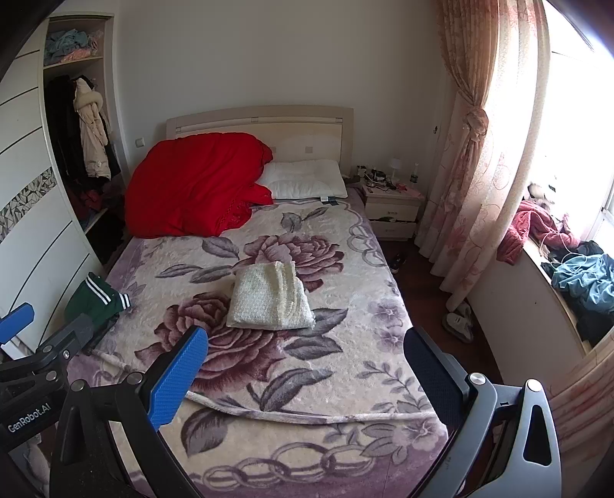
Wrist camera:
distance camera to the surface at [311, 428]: 49 centimeters
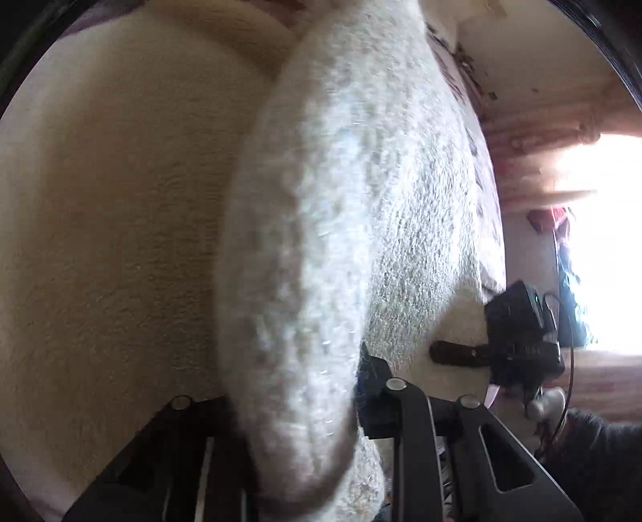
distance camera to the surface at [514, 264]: 115 centimeters
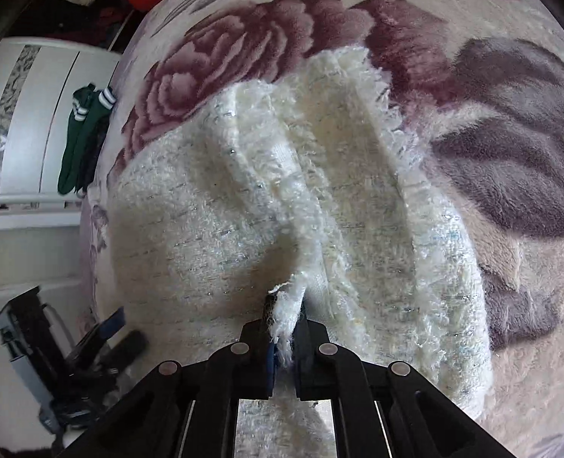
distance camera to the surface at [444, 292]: 12 centimeters
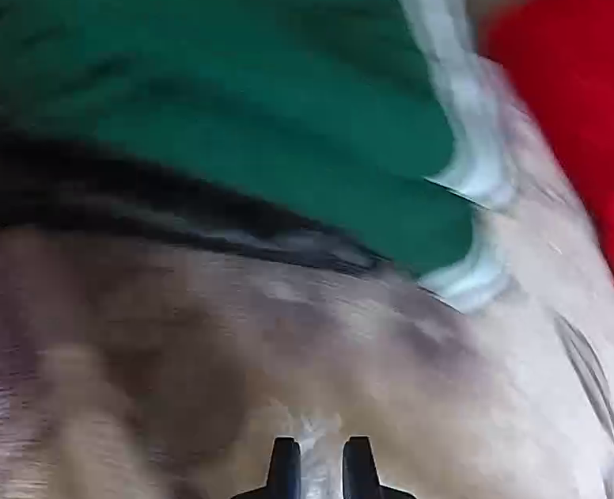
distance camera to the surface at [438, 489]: 26 centimeters
